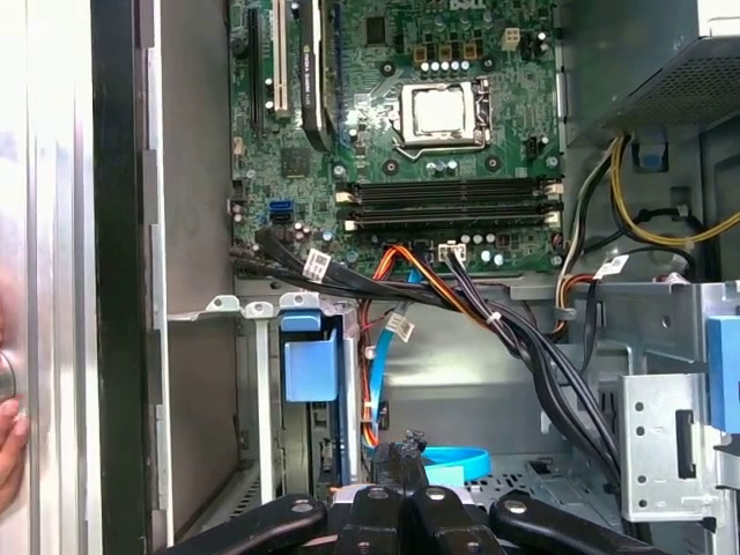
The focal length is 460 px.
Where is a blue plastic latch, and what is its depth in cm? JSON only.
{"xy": [720, 372], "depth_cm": 18.1}
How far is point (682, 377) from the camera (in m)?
0.188
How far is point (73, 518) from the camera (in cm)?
37.0
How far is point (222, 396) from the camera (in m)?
0.323
